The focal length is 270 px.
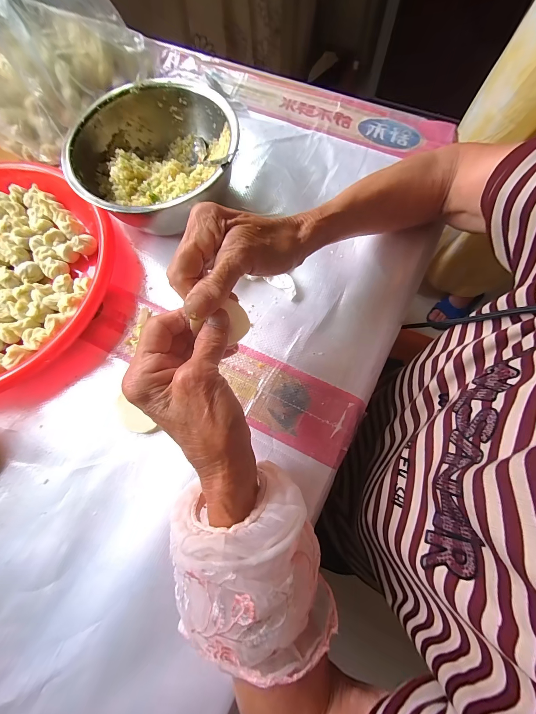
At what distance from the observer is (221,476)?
161mm

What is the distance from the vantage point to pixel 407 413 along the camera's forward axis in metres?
0.280

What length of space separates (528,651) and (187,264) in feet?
0.887

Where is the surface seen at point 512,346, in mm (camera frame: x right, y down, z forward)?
(183, -8, 202)

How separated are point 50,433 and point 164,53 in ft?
1.952

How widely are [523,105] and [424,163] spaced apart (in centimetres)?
57.1

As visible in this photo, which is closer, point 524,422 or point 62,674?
point 524,422

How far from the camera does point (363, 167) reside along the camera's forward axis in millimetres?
361

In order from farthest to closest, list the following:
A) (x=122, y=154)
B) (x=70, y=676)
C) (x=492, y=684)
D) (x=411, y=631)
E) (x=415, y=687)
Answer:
(x=122, y=154) > (x=70, y=676) > (x=411, y=631) > (x=415, y=687) > (x=492, y=684)

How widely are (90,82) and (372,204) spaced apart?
452mm

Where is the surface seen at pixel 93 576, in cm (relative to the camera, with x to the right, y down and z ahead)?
(-15.7, 19.9, 24.4)

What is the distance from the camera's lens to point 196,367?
0.161 meters

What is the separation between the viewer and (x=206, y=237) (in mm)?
174

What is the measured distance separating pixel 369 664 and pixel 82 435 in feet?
1.671

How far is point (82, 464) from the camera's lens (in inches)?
10.68

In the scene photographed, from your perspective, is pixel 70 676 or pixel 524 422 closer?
pixel 524 422

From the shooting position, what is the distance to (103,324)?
0.316m

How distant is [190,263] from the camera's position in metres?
0.179

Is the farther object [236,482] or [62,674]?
[62,674]

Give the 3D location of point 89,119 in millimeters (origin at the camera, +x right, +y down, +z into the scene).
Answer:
(-204, -272, 309)

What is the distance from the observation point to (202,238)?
0.571 ft

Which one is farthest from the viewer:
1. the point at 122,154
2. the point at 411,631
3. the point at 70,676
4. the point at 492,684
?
the point at 122,154

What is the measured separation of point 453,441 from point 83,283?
0.391 m
